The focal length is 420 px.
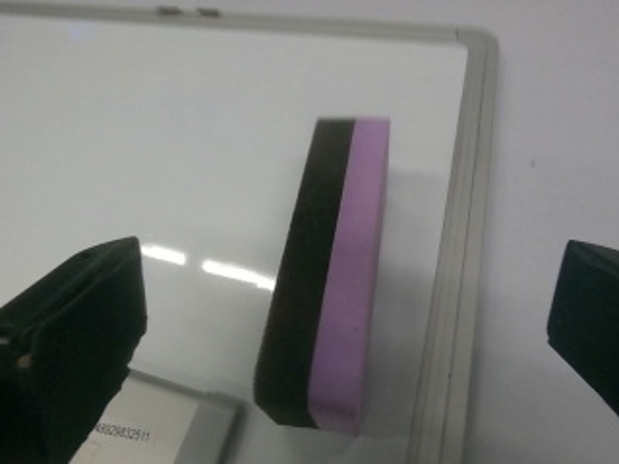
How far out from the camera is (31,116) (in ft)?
0.873

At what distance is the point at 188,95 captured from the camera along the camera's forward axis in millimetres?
259

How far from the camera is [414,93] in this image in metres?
0.238

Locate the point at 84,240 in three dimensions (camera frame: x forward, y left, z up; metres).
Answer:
(0.207, 0.112, -0.004)

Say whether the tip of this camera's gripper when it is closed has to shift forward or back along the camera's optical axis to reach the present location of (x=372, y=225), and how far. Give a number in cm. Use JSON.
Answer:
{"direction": "forward", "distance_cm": 2.3}

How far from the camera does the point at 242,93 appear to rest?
0.255 meters

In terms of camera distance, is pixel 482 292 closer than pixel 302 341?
No

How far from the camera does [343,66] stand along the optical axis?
0.848 ft

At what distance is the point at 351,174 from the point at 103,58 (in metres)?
0.239

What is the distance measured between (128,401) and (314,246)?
0.315 feet

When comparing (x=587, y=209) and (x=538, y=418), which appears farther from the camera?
(x=587, y=209)

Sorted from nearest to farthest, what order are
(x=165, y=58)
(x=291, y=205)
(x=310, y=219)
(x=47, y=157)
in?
1. (x=310, y=219)
2. (x=291, y=205)
3. (x=47, y=157)
4. (x=165, y=58)

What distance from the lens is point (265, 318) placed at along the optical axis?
176 mm

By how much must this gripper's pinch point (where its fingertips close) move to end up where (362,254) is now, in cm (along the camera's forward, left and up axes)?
(1.7, -0.9, 0.0)

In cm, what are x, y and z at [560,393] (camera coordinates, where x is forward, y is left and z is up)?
(15.3, -9.1, -5.9)

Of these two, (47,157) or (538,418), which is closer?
(538,418)

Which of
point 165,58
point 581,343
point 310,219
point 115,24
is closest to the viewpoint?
point 581,343

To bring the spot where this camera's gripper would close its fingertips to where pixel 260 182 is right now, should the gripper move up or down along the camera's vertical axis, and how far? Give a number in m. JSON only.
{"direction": "up", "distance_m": 0.032}

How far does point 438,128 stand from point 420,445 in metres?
0.153

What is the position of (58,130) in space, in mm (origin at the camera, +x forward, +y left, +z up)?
(256, 155, 63)

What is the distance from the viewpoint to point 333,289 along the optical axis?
123 mm

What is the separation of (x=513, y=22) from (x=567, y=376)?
22.6cm

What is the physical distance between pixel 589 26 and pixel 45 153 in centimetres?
34.2

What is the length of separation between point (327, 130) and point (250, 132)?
0.289ft

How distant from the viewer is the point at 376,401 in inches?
6.04

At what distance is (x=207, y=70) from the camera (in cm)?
27.1

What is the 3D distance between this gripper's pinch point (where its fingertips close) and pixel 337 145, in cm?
5.7
